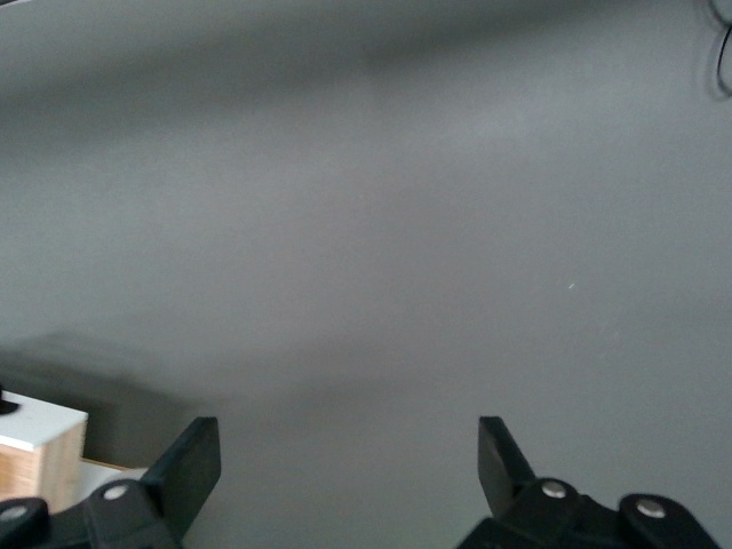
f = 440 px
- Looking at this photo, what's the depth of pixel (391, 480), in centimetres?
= 64.2
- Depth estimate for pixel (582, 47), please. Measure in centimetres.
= 51.6
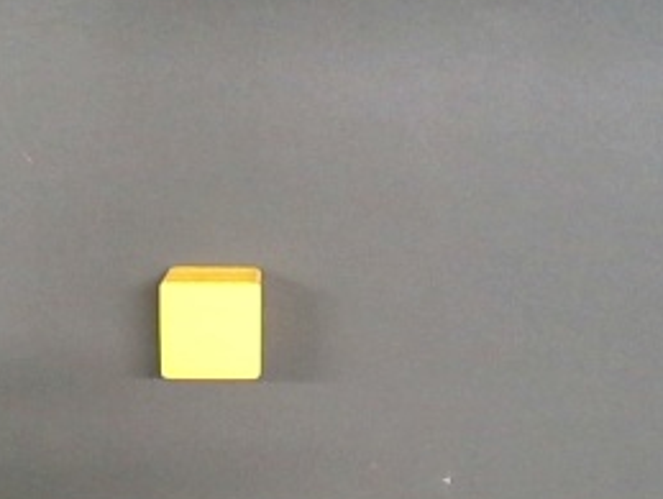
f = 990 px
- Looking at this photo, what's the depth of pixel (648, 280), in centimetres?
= 56.3
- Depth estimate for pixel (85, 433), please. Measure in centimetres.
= 54.7
